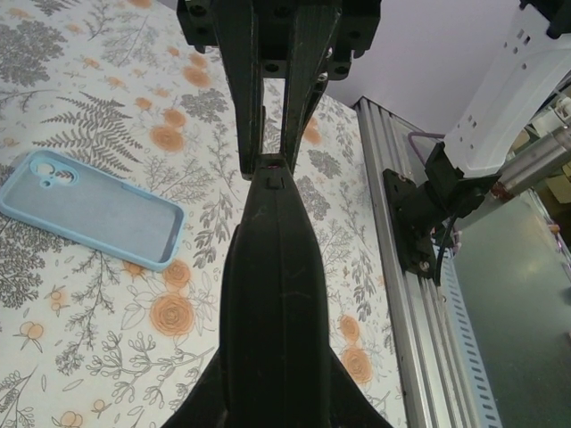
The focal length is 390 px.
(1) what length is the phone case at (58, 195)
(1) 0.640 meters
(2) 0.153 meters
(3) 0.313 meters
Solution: 2
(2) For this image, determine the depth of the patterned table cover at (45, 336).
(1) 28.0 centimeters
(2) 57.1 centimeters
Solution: 1
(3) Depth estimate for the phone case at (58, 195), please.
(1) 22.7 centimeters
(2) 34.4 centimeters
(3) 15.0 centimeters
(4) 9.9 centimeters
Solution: 2
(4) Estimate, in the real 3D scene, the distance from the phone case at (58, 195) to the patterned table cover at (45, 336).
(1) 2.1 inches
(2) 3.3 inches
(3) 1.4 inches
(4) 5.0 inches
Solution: 4
